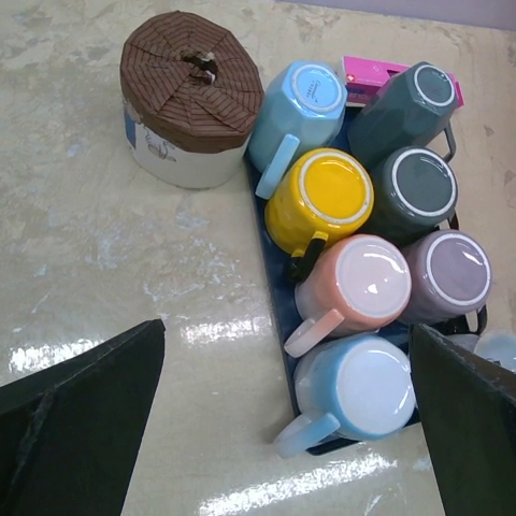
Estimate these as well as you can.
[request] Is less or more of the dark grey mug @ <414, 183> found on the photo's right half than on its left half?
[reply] More
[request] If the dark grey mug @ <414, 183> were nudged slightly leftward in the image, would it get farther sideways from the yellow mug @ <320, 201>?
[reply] No
